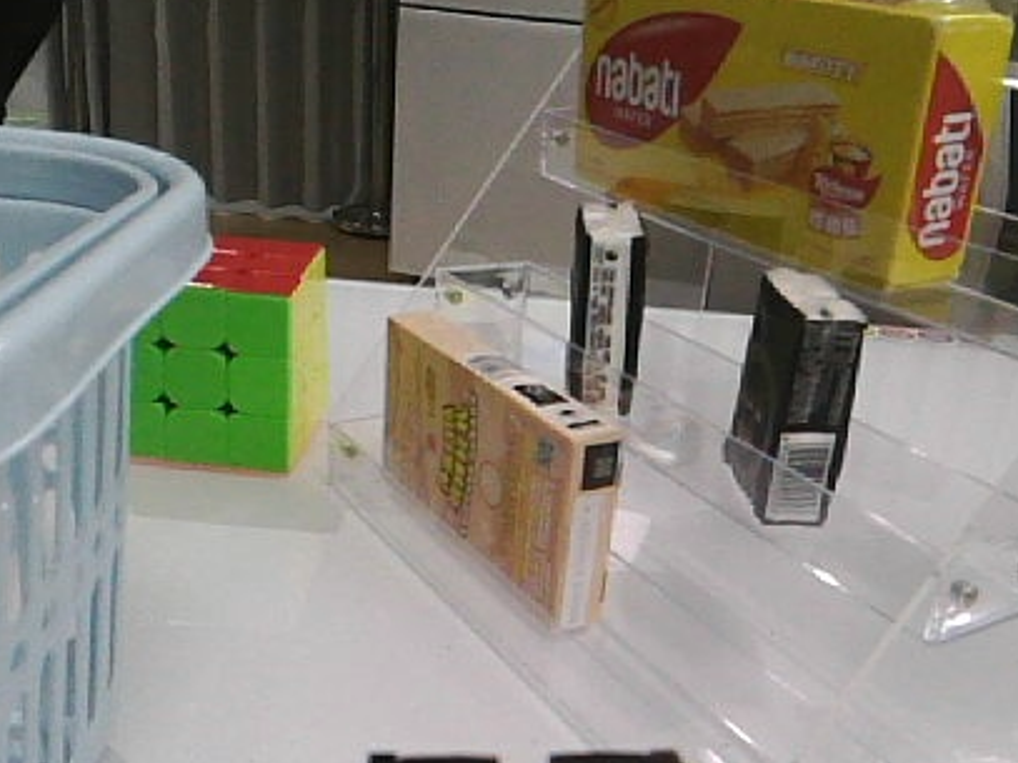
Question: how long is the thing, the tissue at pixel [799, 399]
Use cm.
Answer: around 8.1 centimetres

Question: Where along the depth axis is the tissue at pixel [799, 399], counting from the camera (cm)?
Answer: around 39.7 centimetres

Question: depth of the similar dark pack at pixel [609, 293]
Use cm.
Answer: around 47.6 centimetres

